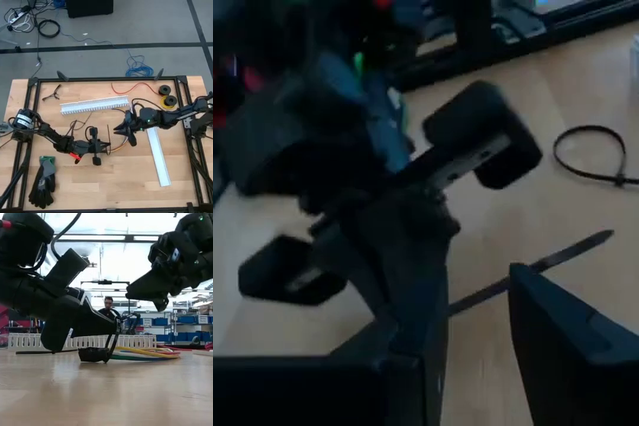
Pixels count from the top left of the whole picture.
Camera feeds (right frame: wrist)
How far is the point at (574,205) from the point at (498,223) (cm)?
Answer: 5.7
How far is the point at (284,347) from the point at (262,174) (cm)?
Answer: 16.6
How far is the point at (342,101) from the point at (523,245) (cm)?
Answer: 16.3
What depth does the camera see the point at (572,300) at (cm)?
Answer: 7.8
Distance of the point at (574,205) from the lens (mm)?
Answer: 280
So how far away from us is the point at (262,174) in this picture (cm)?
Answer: 16.5
